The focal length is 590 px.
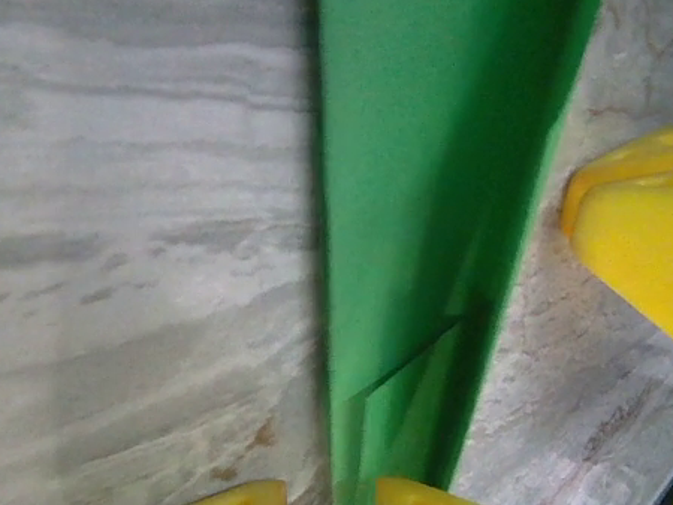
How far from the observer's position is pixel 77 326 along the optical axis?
6.2 cm

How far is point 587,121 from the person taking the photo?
0.132 metres

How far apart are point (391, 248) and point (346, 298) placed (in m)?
0.012

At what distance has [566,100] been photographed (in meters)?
0.122

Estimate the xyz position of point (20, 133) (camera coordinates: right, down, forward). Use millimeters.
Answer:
(-30, -11, 55)

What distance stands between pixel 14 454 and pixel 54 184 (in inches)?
1.16

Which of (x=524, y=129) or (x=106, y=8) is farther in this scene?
(x=524, y=129)

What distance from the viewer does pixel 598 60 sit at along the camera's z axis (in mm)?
129

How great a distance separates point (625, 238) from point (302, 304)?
0.224ft

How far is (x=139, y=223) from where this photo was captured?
0.065m

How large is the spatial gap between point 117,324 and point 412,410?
63 millimetres

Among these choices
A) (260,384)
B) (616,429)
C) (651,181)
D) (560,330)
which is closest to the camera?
(260,384)

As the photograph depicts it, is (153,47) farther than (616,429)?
No

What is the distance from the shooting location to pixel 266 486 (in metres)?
0.083

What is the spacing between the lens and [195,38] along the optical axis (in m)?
0.065

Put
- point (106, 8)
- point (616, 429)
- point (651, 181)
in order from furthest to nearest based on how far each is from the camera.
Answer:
point (616, 429) > point (651, 181) > point (106, 8)

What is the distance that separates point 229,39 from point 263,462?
5.9 centimetres

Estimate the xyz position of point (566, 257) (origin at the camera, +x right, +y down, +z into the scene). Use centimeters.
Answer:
(5.5, 0.1, 14.2)

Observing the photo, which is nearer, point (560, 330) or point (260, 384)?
point (260, 384)

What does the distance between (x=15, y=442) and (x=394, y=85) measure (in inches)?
2.65

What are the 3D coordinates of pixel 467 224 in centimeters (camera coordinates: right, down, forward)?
(2.4, -0.5, 11.0)

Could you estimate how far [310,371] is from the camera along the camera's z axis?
8.9 centimetres

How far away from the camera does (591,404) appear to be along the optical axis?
18.0 centimetres
